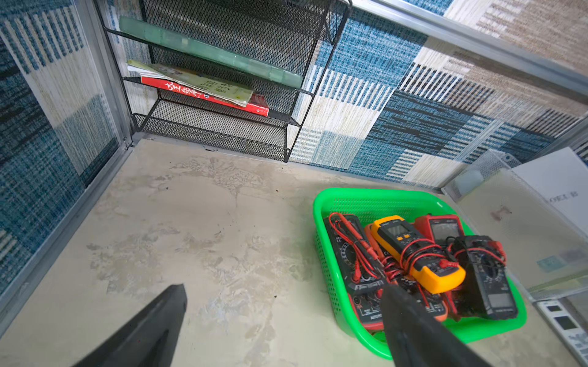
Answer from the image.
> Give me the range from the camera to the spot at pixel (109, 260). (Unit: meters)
I'd estimate 0.32m.
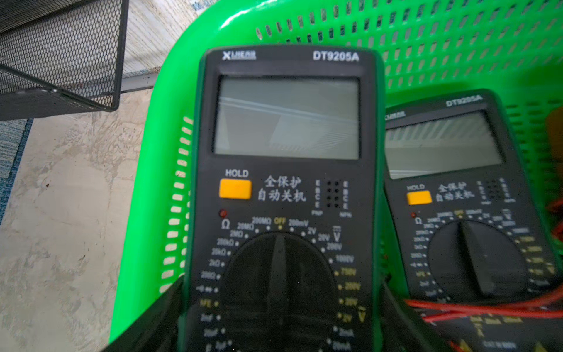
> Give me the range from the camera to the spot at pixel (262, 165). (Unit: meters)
I'd estimate 0.08m.
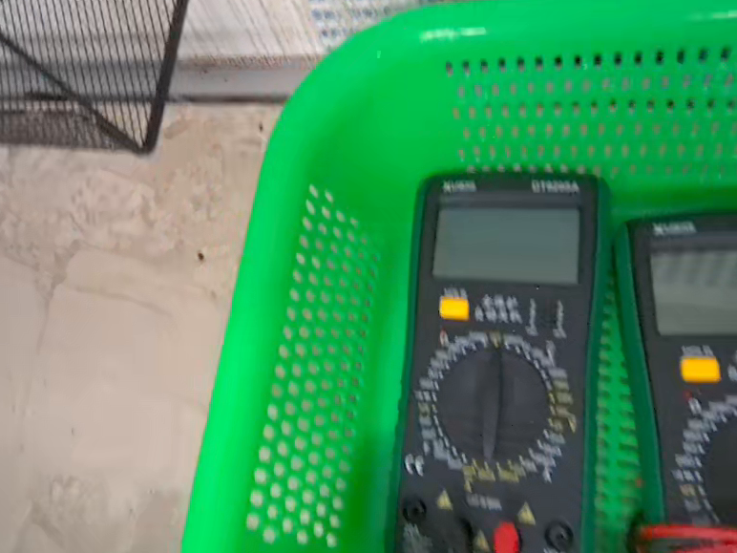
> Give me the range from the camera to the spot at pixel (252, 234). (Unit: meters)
I'd estimate 0.25m.
